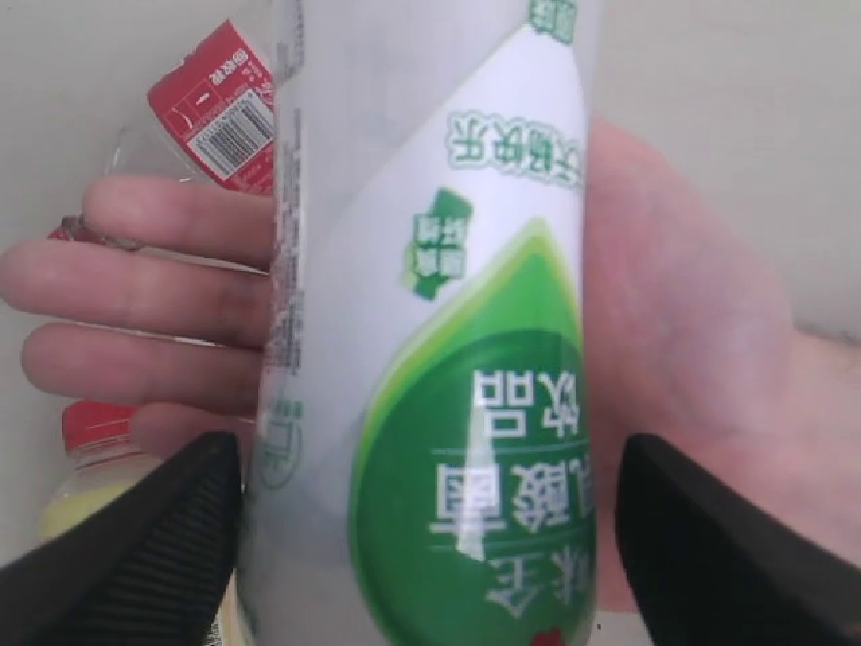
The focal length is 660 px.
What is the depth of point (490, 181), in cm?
9.4
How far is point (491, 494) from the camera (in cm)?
9.0
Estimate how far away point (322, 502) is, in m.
0.094
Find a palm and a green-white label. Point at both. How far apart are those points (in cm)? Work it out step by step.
Palm: pixel (686, 310), depth ≈ 13.6 cm
Green-white label: pixel (444, 338), depth ≈ 9.2 cm
Gap across the image ≈ 5.1 cm
Depth gap = 13.6 − 9.2 = 4.4 cm
Distance = √(gap across the image² + depth gap²) = √(5.1² + 4.4²) = 6.7 cm
